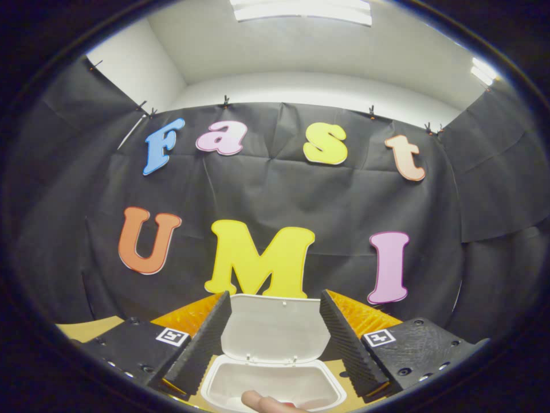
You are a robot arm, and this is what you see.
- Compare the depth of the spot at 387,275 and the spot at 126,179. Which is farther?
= spot at 126,179
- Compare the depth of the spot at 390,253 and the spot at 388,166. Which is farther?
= spot at 388,166
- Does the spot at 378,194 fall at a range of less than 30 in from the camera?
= Yes
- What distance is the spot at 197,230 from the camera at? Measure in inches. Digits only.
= 23.6
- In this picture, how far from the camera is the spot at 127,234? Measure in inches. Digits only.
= 22.6
